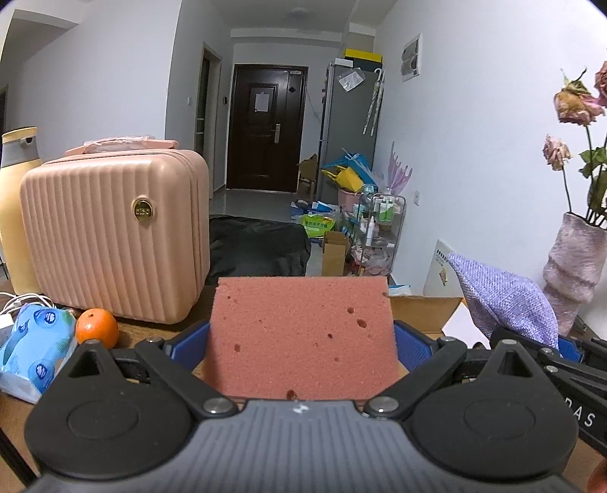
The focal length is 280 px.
Determine whether point column 337, row 226 is located at a distance greater than 13 ft from the camera.
=> No.
distance from camera to point column 484, row 134 in feet? Answer in a sentence.
=> I'd estimate 3.1 ft.
Going by depth from the camera, is point column 326, row 196 the nearer one relative to point column 245, row 103?
=> Yes.
In this picture, how far from the camera is point column 412, row 206 in feet? Answer in a sentence.
=> I'd say 5.7 ft.
Need depth of point column 227, row 173 from the camera. Give it in feet. Tell me briefly.
=> Depth: 14.6 ft.
Would you say point column 414, row 88 lies more than 4 ft from where the camera is?
=> Yes.
Can you measure point column 337, row 226 to point column 484, row 134 in feet? Tell me briefly.
=> Roughly 5.6 ft.
